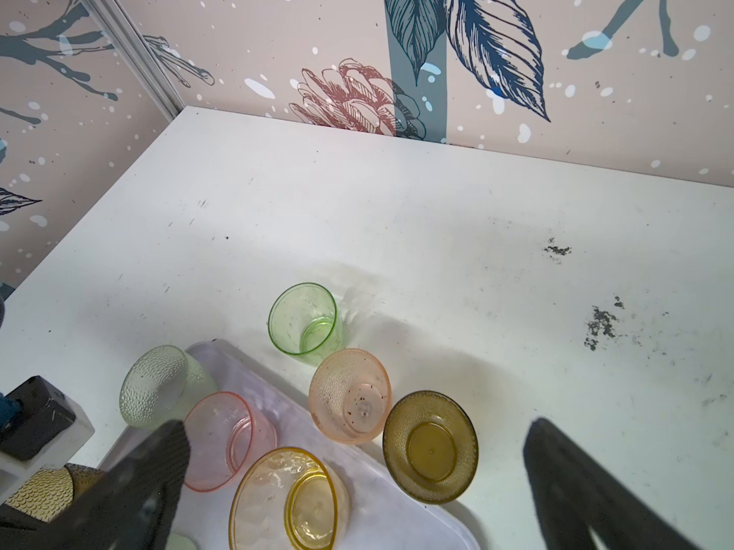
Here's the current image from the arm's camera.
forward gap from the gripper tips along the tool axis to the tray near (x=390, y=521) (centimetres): 10.8
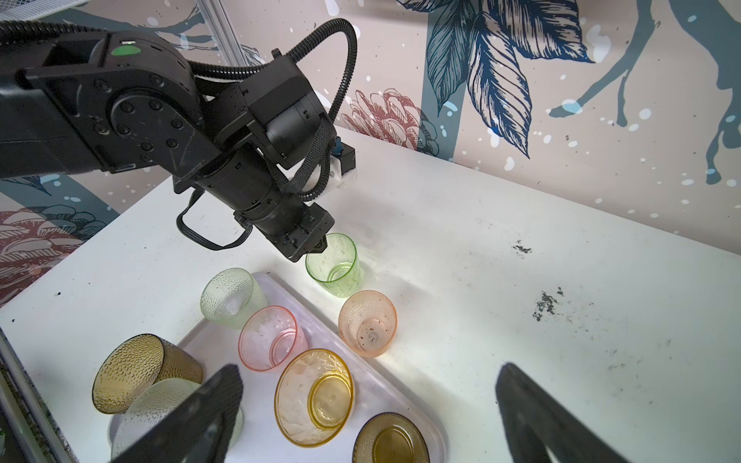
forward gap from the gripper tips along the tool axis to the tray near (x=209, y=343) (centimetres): 22.5
